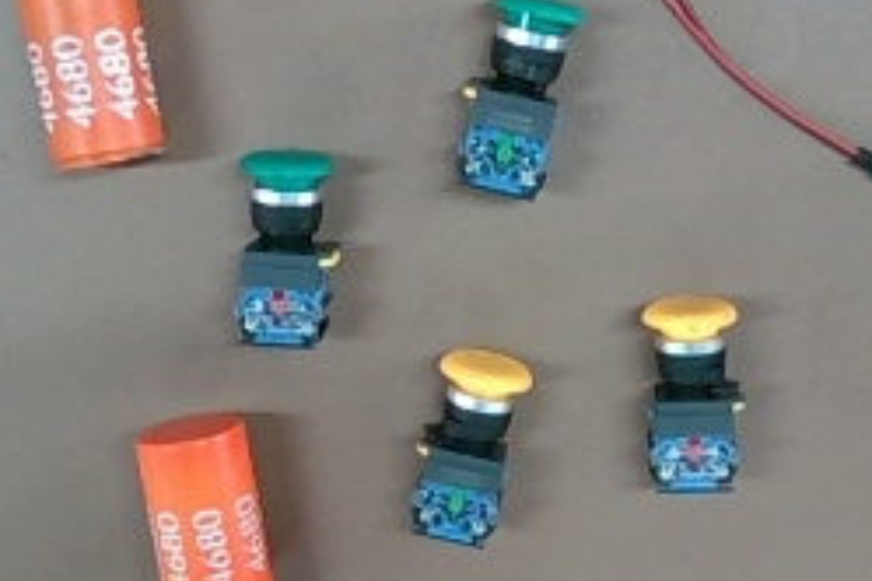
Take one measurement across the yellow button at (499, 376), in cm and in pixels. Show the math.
Actual size ≈ 3.6 cm
Edge pixels: (443, 376), (530, 376)
Size in pixels = 530 − 443 = 87 px
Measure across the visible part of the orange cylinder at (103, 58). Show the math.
Actual size ≈ 4.3 cm
Edge pixels: (34, 72), (144, 50)
Size in pixels = √((144 − 34)² + (72 − 50)²) = 112 px
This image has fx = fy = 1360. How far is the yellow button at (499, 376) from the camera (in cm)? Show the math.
Distance from the camera = focal length × actual size / size in pixels = 1360 × 3.6 / 87 = 56.3 cm
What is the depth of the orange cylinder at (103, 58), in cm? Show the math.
Distance from the camera = focal length × actual size / size in pixels = 1360 × 4.3 / 112 = 52.2 cm
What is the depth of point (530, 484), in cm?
59.8
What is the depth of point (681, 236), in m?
0.571
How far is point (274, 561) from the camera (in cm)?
61.0
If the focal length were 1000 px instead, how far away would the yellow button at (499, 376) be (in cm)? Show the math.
Distance from the camera = focal length × actual size / size in pixels = 1000 × 3.6 / 87 = 41.4 cm
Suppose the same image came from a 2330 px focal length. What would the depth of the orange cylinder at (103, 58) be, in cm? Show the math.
Distance from the camera = focal length × actual size / size in pixels = 2330 × 4.3 / 112 = 89.5 cm
